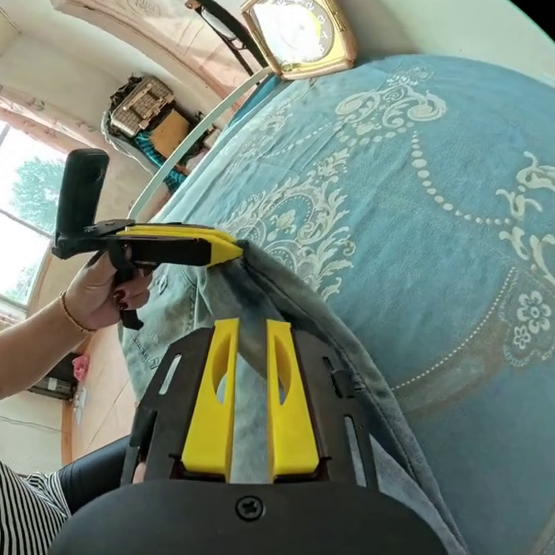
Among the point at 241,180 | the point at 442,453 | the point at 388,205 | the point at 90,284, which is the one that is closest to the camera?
the point at 442,453

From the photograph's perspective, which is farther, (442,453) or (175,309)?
(175,309)

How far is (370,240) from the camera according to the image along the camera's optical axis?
27.1cm

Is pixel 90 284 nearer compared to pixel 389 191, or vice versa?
pixel 90 284

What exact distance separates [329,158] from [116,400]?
7.253 ft

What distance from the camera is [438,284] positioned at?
0.202 meters

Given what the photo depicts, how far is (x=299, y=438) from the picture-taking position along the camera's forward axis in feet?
0.194

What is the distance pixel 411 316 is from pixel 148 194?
908mm

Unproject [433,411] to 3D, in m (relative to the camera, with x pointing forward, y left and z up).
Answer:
(0.149, -0.135, -0.102)

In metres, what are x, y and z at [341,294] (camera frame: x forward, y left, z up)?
(0.258, -0.072, -0.017)

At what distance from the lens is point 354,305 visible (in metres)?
0.242

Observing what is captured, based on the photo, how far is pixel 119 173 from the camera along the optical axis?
229.2 centimetres

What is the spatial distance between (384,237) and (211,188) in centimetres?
51.1

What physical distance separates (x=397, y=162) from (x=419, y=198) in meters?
0.083

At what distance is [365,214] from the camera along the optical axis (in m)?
0.293

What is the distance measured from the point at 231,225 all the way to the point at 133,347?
313 millimetres

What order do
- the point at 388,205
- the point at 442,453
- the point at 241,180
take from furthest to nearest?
the point at 241,180
the point at 388,205
the point at 442,453

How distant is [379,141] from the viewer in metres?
0.347

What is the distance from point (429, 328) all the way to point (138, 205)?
938 mm

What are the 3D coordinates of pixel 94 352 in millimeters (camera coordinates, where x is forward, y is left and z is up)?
(2409, 2470, -901)

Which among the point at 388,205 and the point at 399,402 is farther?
the point at 388,205

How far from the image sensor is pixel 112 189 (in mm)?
2338

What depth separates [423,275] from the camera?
0.706 ft
